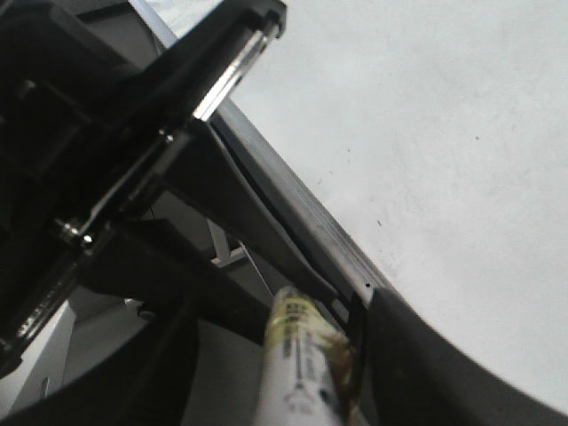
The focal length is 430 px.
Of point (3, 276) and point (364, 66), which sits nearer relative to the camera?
point (3, 276)

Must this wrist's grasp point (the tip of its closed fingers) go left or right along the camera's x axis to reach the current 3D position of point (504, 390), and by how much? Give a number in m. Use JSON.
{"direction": "right", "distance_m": 0.034}

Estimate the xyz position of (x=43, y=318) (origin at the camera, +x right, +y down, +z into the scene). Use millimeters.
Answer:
(-83, 39, 150)

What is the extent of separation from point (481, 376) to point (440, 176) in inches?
7.75

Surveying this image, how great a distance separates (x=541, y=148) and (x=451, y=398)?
0.196 meters

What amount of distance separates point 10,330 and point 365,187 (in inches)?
8.38

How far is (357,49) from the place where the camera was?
32.5 centimetres

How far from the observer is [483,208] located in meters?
0.235

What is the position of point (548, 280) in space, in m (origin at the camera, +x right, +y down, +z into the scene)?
(0.124, 0.037, 0.208)

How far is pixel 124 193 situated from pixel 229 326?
0.060 m

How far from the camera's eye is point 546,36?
0.232 meters

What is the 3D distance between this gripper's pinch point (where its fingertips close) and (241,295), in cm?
4.6

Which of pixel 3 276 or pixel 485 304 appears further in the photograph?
pixel 485 304

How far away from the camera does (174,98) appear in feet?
0.459

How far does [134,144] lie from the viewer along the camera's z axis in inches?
5.47

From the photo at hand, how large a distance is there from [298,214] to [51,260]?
19.7 centimetres

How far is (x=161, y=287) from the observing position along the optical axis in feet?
0.487

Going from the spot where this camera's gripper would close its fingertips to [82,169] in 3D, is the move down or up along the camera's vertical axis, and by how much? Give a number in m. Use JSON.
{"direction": "up", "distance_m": 0.042}

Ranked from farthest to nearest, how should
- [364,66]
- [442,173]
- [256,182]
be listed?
[256,182]
[364,66]
[442,173]

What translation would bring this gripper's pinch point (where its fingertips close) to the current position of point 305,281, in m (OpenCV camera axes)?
(0.005, -0.005, 0.029)

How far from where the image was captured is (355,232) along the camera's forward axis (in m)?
0.290

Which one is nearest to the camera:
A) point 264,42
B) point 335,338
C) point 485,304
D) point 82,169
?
point 335,338

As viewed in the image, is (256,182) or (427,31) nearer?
(427,31)

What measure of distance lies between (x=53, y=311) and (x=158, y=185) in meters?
0.059

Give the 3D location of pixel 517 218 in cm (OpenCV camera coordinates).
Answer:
(11.7, 0.8, 22.3)

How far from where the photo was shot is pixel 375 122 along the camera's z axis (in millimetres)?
298

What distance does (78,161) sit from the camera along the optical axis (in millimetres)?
127
